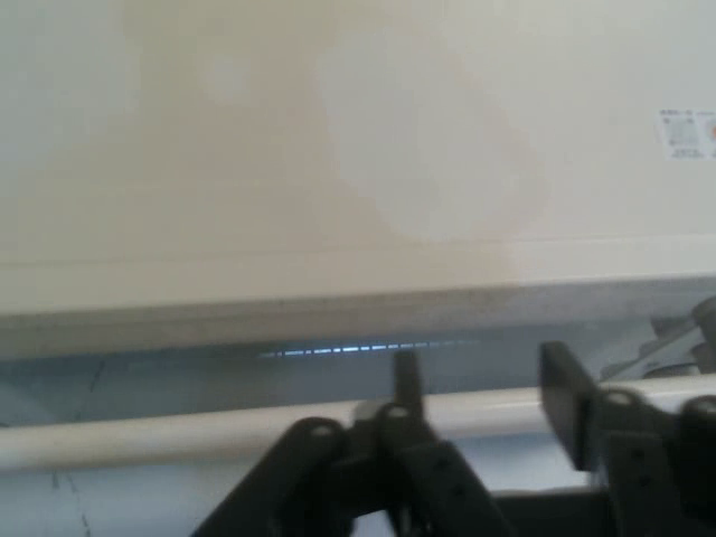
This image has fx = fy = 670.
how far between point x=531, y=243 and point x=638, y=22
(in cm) 13.3 cm
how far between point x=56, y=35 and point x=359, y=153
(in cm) 13.5 cm
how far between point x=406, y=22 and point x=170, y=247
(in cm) 14.8 cm
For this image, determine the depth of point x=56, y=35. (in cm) Its depth is about 28.3 cm.
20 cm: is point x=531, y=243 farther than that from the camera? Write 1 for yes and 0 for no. 1
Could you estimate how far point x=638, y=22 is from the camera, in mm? Approximately 322 mm.
